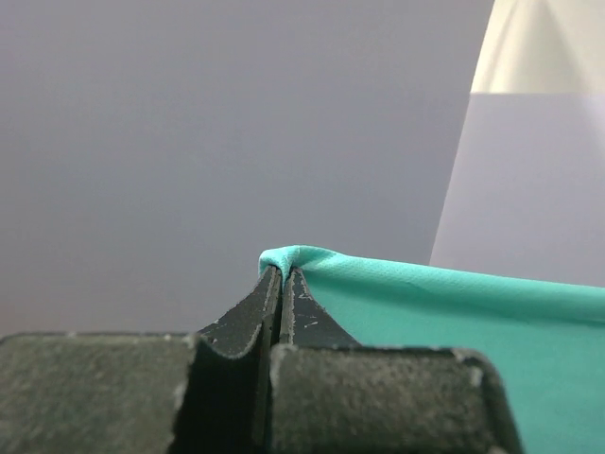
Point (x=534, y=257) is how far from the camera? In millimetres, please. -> Approximately 823 mm.
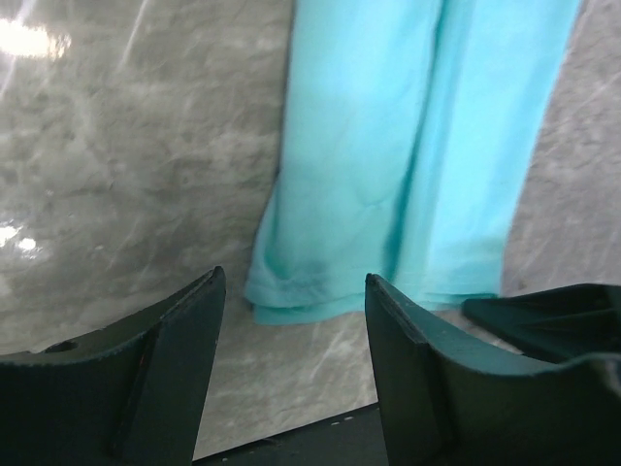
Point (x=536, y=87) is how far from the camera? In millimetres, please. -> Approximately 263 mm.
